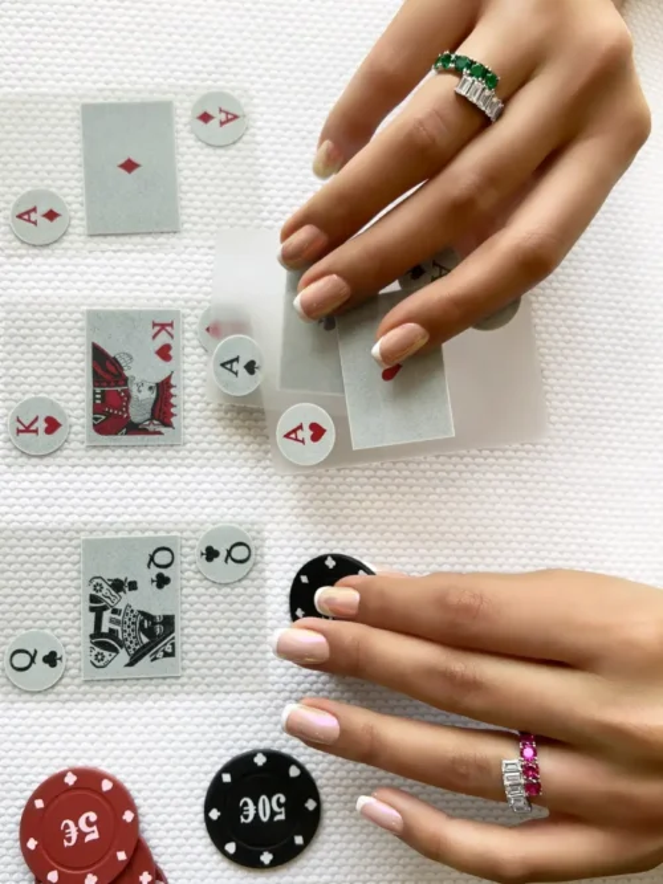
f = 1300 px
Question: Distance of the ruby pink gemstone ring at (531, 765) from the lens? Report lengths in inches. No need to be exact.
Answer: 16 in

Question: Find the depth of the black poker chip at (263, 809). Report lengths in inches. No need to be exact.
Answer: 17 in

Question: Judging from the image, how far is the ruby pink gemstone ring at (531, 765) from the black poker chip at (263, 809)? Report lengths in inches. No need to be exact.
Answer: 4 in

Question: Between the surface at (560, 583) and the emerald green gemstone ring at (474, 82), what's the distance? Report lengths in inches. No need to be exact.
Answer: 6 in

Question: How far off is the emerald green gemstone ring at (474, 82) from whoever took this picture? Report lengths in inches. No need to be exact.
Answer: 16 in

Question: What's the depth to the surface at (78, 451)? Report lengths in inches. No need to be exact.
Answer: 17 in

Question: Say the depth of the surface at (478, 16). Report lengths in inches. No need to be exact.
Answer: 16 in

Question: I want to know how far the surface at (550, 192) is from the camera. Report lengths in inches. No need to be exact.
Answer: 16 in

